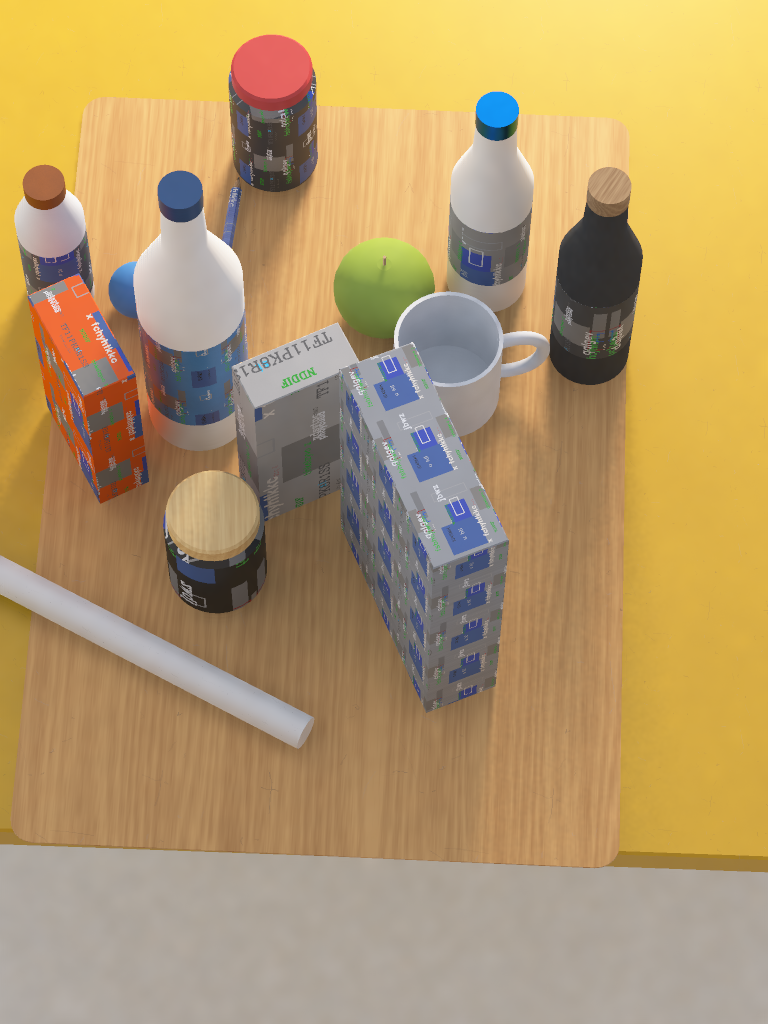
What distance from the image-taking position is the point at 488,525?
2124 mm

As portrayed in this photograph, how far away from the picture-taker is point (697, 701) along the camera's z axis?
2.331 m

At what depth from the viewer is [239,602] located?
2.344m

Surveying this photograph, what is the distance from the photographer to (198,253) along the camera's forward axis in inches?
87.09

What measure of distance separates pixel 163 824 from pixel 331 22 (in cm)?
68.6

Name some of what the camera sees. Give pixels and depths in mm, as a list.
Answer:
- jar (273, 113): 2417 mm
- box (291, 420): 2271 mm

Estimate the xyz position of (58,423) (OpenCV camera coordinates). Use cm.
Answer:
(-24.0, -6.5, 241.5)

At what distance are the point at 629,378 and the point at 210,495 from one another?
35.5 cm

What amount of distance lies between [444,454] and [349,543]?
248 millimetres

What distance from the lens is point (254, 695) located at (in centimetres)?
230.2

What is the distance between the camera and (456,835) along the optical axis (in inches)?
89.89

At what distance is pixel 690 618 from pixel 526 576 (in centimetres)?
12.2

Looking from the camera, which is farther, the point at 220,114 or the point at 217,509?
the point at 220,114

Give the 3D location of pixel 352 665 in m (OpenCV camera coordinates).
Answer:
(-0.023, 0.110, 2.340)

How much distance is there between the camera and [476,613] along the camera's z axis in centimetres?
220.3

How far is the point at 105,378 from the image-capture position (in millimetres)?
2255

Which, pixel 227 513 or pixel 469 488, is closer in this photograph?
pixel 469 488
